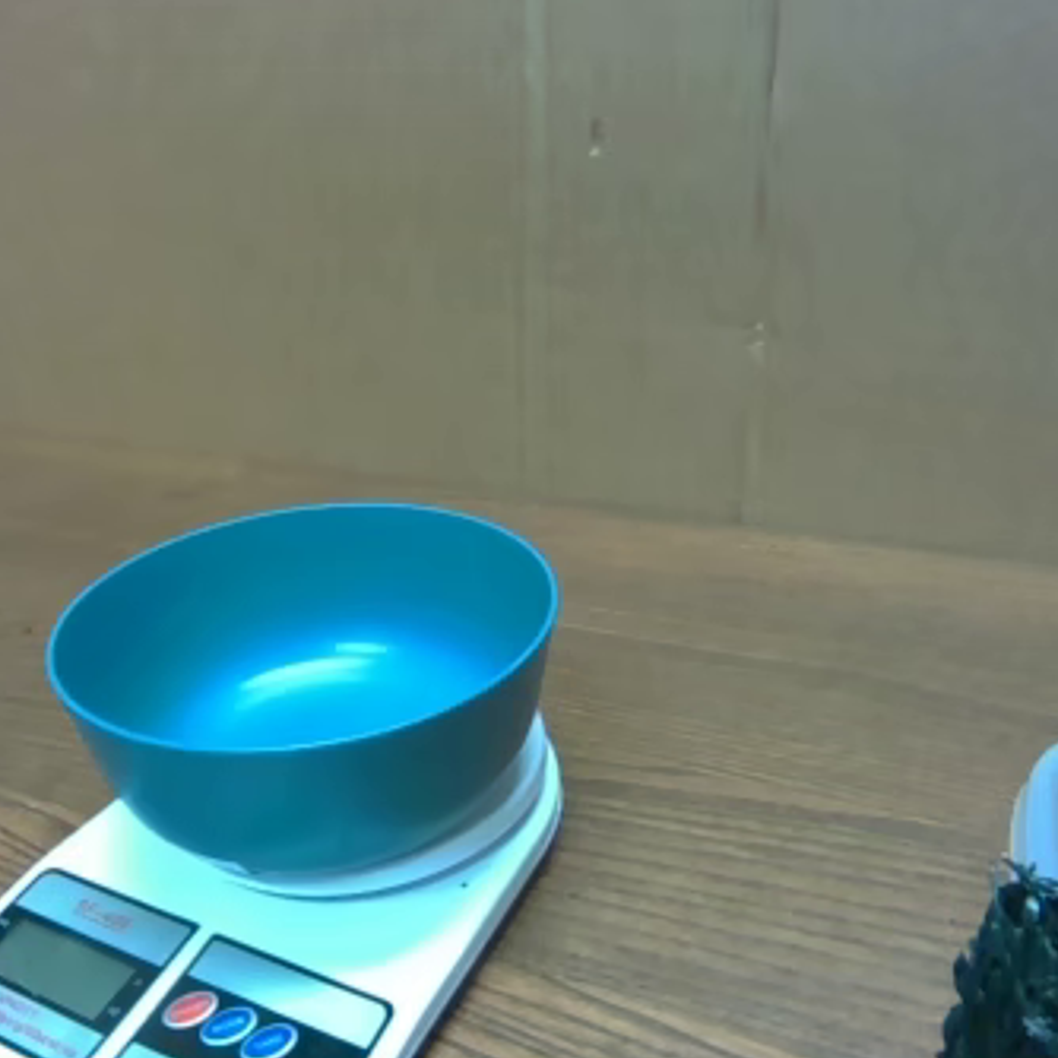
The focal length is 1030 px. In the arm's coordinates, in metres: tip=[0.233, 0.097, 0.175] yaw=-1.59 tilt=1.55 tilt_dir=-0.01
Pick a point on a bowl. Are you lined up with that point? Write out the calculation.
Bowl: at (293, 660)
Spot straight below the gripper: below the picture
Offset right in the picture ≈ -0.084 m
Offset up in the picture ≈ 0.285 m
Picture right, in the arm's axes = (cos(yaw), sin(yaw)) = (cos(-1.59), sin(-1.59)) = (-0.019, -1.000)
Picture up, in the arm's axes = (-sin(yaw), cos(yaw)) = (1.000, -0.019)
Move = offset right × picture right + offset up × picture up = -0.084 × (-0.019, -1.000) + 0.285 × (1.000, -0.019) = (0.287, 0.079) m
New position = tip + move = (0.233, 0.097) + (0.287, 0.079) = (0.520, 0.176) m
Length of the move = √(0.287² + 0.079²) = 0.298 m
Lined up (within 0.02 m)? 0.298 ≥ 0.02, so no
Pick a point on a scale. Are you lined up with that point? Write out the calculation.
Scale: at (216, 999)
Spot straight below the gripper: below the picture
Offset right in the picture ≈ -0.086 m
Offset up in the picture ≈ 0.143 m
Picture right, in the arm's axes = (cos(yaw), sin(yaw)) = (cos(-1.59), sin(-1.59)) = (-0.019, -1.000)
Picture up, in the arm's axes = (-sin(yaw), cos(yaw)) = (1.000, -0.019)
Move = offset right × picture right + offset up × picture up = -0.086 × (-0.019, -1.000) + 0.143 × (1.000, -0.019) = (0.145, 0.083) m
New position = tip + move = (0.233, 0.097) + (0.145, 0.083) = (0.378, 0.180) m
Length of the move = √(0.145² + 0.083²) = 0.167 m
Lined up (within 0.02 m)? 0.167 ≥ 0.02, so no
